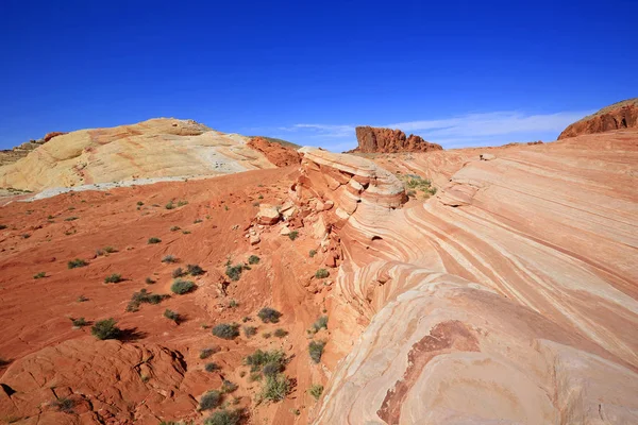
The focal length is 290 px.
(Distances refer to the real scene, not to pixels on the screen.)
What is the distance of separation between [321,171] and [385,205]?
410 cm

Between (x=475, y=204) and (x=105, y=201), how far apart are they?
1223 inches

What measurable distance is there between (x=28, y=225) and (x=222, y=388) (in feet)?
73.1

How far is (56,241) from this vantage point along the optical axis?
18.0 m

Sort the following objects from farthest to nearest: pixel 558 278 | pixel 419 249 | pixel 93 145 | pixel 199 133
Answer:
pixel 199 133 → pixel 93 145 → pixel 419 249 → pixel 558 278

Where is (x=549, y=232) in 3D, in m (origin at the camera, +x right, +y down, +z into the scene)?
(5.29, 0.45, 6.74)

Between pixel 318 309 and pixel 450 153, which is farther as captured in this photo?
pixel 450 153

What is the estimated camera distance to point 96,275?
14.4 metres

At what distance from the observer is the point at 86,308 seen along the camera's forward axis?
38.4 ft

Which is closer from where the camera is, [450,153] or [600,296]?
[600,296]

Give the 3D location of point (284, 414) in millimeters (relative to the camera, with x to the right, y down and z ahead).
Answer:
(-911, 5337, 7730)

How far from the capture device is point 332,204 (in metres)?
13.5

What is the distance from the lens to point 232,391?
8.57 m

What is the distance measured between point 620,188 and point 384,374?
6.96 m

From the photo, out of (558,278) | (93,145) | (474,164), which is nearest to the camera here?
(558,278)

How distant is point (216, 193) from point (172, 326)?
57.3 ft

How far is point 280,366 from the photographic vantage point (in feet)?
30.3

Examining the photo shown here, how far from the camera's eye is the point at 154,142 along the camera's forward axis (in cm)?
4394

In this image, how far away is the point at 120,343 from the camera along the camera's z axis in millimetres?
9383

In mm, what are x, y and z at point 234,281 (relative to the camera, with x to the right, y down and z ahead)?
(-4147, 3364, 14391)

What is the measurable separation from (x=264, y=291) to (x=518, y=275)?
10.4m

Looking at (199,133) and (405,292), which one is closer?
(405,292)

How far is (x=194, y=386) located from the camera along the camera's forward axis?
8680mm
